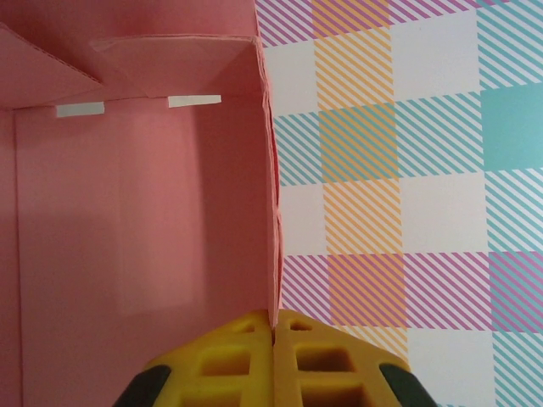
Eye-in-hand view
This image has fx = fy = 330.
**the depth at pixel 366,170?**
382 millimetres

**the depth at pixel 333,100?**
389 millimetres

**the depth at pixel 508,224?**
344 millimetres

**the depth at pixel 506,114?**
340 millimetres

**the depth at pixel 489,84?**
343 millimetres

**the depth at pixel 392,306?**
381 millimetres

